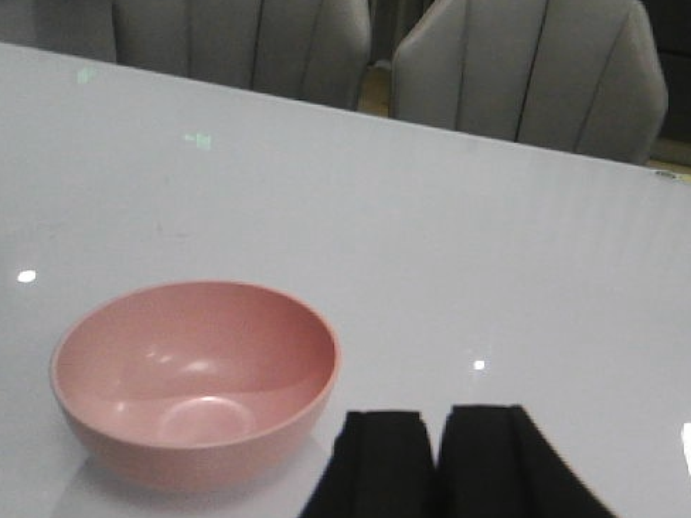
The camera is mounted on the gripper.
Is the pink bowl's width under 5.2 cm? no
